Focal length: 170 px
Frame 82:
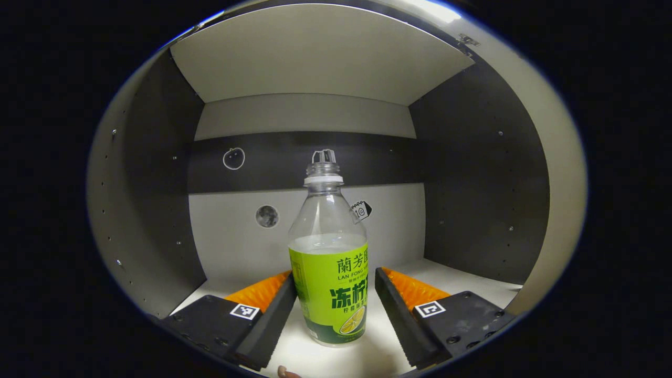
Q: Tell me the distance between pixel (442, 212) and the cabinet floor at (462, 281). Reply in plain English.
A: Close to 169 mm.
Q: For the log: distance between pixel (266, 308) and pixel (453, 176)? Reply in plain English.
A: That's roughly 348 mm.
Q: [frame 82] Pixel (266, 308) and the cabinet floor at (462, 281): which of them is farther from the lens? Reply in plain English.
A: The cabinet floor at (462, 281) is further away.
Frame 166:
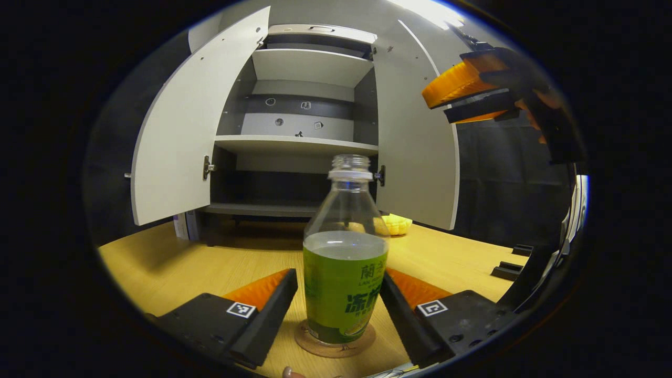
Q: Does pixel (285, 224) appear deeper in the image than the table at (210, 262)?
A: yes
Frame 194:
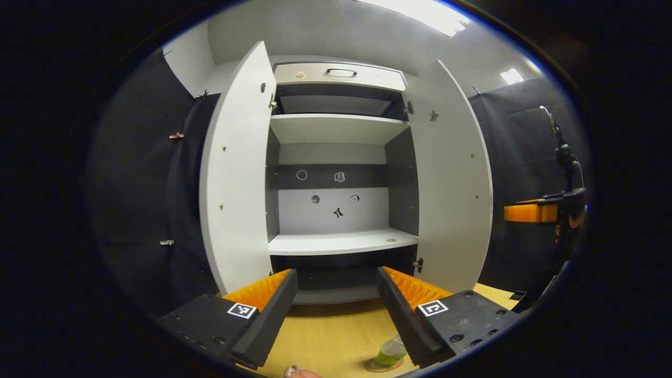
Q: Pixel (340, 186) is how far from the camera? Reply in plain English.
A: The camera is 699 mm from pixel (340, 186).
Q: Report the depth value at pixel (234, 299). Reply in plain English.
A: 74 mm.
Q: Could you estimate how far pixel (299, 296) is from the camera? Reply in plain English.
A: It's about 426 mm away.
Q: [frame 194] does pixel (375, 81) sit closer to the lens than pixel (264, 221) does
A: no
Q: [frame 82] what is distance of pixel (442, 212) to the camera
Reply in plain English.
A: 296 mm.
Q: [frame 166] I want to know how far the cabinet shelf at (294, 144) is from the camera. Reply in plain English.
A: Estimated at 404 mm.
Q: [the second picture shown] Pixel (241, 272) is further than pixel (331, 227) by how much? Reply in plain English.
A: The gap is 172 mm.
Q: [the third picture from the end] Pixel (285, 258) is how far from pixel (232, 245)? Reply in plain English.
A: Somewhere around 105 mm.
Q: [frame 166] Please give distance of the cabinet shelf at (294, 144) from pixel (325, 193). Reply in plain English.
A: 296 mm or so.
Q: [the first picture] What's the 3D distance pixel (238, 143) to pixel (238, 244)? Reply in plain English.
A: approx 217 mm
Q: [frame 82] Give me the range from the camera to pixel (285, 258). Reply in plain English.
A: About 279 mm from the camera.
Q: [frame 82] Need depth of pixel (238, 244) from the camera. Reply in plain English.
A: That's 260 mm.
